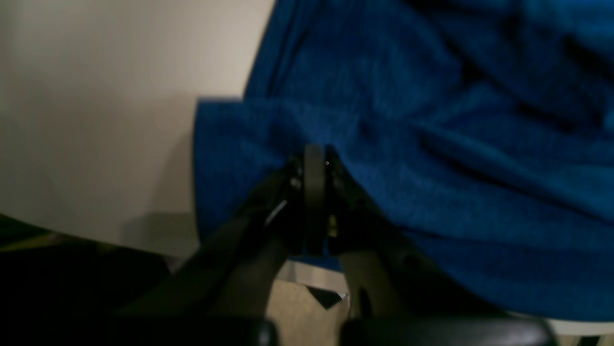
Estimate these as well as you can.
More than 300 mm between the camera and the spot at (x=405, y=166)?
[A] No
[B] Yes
[A] No
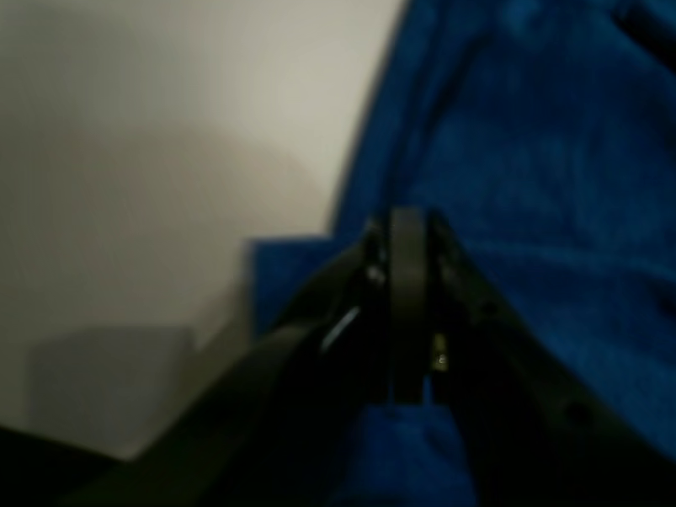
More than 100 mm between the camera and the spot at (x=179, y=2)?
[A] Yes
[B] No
[A] Yes
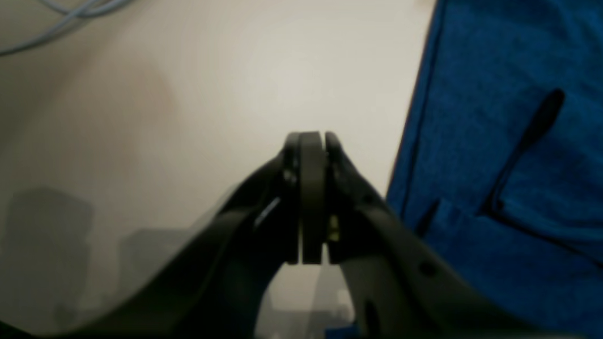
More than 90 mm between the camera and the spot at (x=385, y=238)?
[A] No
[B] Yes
[A] No
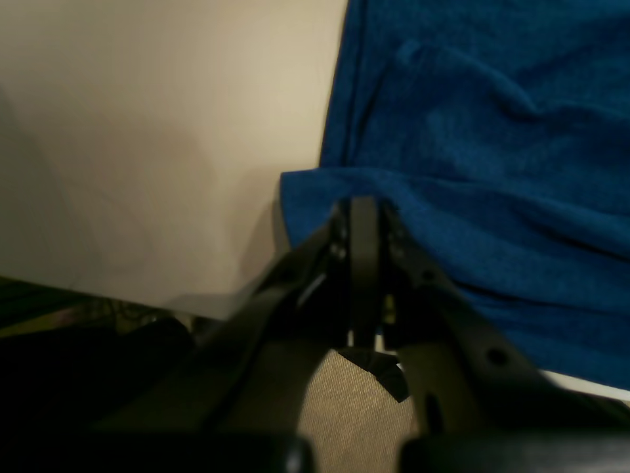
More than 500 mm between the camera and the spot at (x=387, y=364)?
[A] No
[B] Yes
[B] Yes
